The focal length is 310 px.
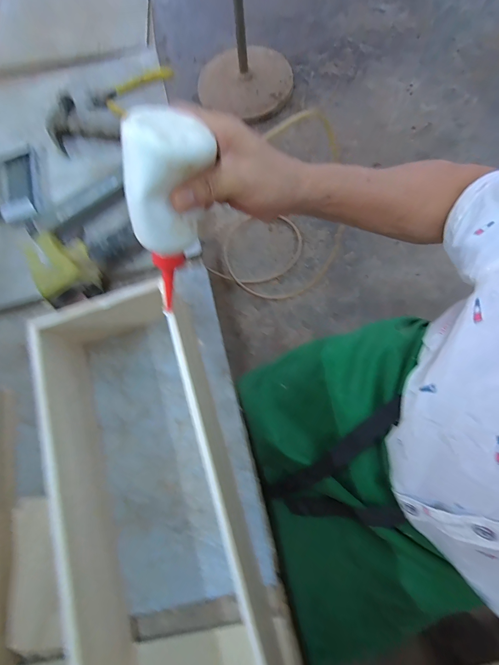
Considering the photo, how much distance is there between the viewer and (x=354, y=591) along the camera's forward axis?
389 millimetres

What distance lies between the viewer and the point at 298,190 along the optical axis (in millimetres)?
262

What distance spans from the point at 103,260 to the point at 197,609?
1.452 feet

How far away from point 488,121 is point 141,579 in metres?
1.775

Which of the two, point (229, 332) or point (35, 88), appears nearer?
point (35, 88)

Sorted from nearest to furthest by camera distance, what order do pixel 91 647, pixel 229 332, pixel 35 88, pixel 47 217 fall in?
pixel 91 647 → pixel 47 217 → pixel 35 88 → pixel 229 332

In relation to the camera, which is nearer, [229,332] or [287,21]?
[229,332]

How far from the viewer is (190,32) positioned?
1457 mm

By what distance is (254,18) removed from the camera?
1.436 m

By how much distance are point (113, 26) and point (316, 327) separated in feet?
2.920

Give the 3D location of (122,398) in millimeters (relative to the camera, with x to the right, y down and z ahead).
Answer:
(-169, 89, 410)

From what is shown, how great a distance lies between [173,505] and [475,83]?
1.814m

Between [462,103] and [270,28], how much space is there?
944mm

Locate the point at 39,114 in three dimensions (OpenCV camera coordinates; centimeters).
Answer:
(-35.8, -37.3, 52.3)

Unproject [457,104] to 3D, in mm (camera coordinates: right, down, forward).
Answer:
(846, -926, 1242)

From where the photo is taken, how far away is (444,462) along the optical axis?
22.9 centimetres

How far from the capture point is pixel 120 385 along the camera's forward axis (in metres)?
0.414

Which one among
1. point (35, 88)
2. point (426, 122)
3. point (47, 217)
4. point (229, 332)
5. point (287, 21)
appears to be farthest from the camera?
point (287, 21)

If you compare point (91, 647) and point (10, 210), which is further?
point (10, 210)

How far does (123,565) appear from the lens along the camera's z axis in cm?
35.3

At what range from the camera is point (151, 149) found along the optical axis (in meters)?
0.193

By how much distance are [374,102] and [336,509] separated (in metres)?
1.566

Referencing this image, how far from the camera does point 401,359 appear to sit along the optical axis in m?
0.385
